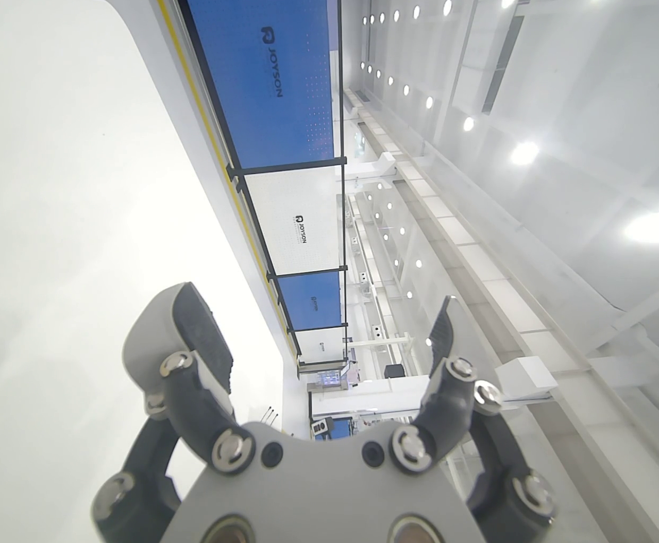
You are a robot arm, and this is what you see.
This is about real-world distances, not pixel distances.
The segment joining point (486, 99) and point (308, 212) has a length of 321 cm.
The real-world distance between point (286, 224) and point (168, 302) is approximately 237 cm.
Checking point (168, 302) against point (486, 99), the one with less depth is point (168, 302).
Point (322, 234) sits 248 cm from the camera.
The camera sees point (219, 118) at a depth of 190 cm.
Relative to the camera, point (322, 16) sits at a depth of 160 cm.
Point (308, 212) has a depth from the camera of 232 cm.
